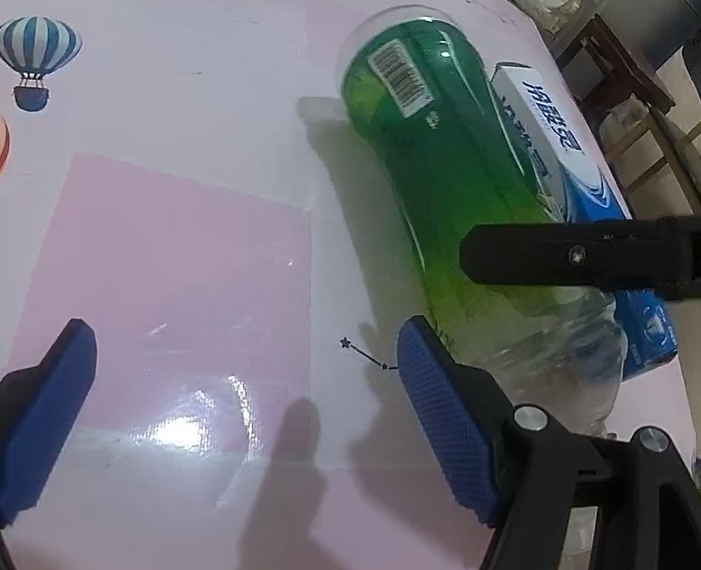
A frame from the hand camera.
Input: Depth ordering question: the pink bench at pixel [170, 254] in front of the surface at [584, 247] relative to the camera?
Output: No.
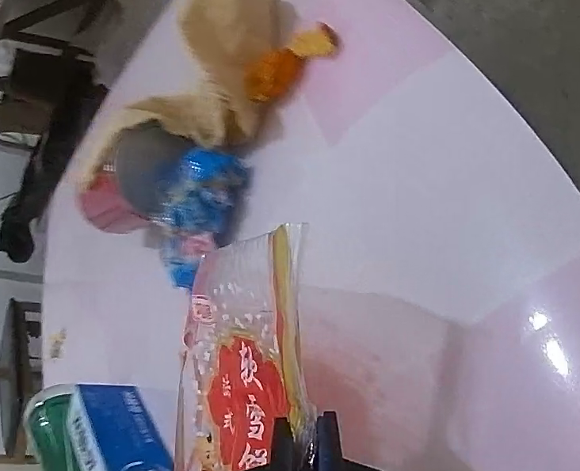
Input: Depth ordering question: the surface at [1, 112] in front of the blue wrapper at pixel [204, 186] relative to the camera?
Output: No.
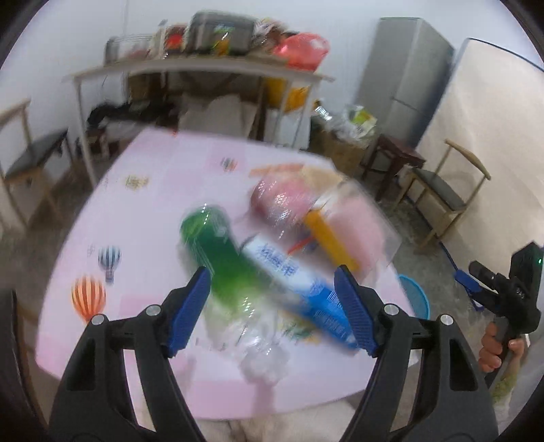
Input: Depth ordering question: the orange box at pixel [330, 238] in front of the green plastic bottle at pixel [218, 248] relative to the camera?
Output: No.
